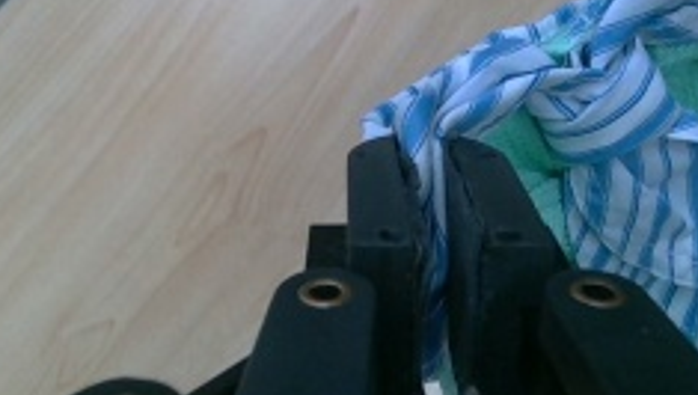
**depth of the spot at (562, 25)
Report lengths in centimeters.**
10.7

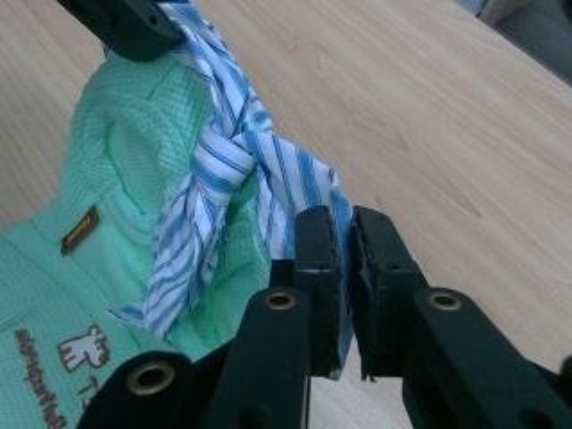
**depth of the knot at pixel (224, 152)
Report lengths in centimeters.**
10.3

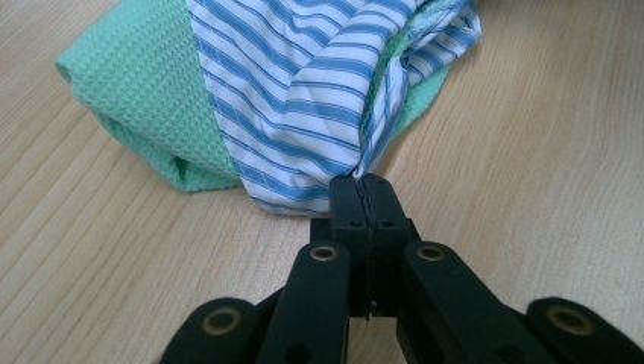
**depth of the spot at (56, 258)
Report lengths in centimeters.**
12.1

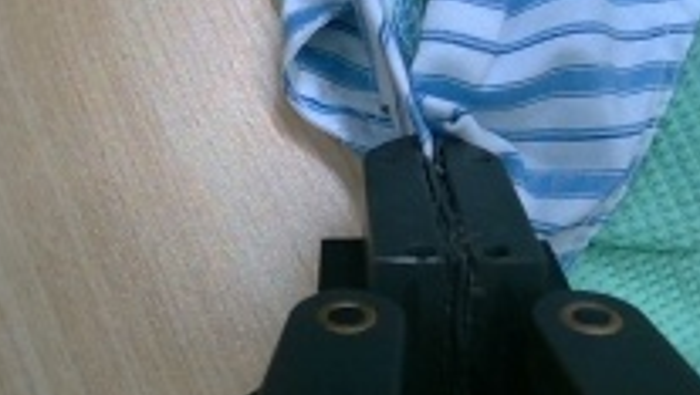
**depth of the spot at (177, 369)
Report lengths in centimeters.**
11.1

